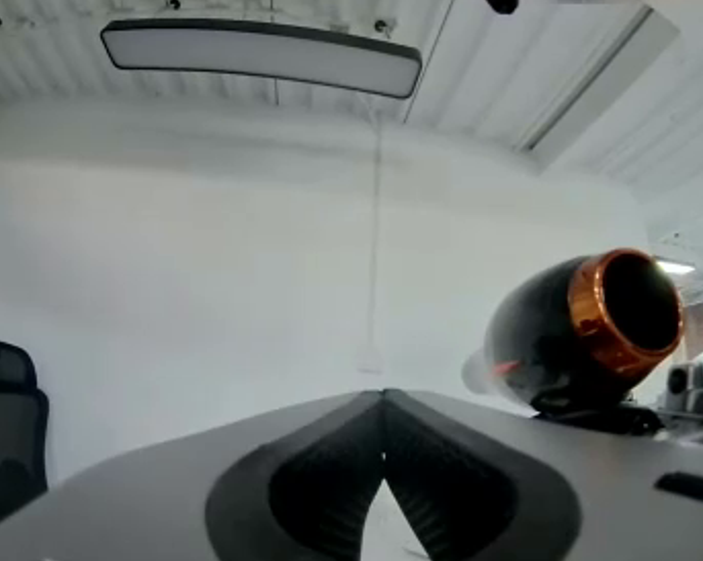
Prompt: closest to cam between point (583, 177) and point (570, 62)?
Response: point (570, 62)

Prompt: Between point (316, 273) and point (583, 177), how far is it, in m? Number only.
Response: 1.892

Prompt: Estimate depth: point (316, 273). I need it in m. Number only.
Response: 1.279

